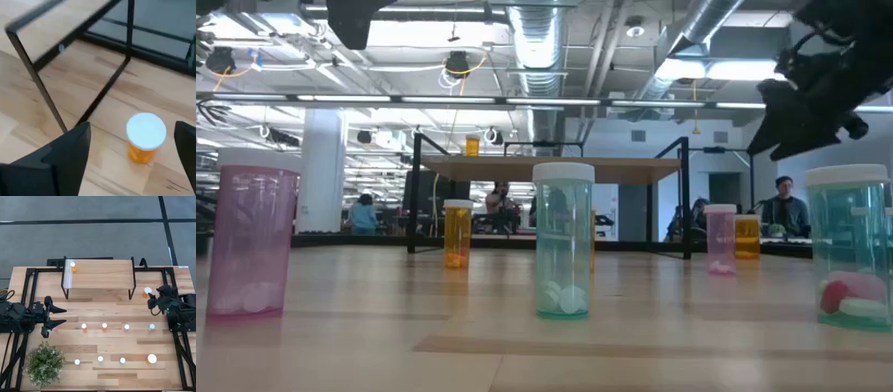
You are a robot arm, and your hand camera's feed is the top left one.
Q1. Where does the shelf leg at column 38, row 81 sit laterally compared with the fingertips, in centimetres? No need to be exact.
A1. 9 left

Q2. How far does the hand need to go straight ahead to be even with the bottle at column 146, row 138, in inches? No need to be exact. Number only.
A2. 3

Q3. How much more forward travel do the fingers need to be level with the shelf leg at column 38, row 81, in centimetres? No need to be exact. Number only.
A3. 7

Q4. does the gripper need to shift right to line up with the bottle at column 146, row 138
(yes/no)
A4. Yes.

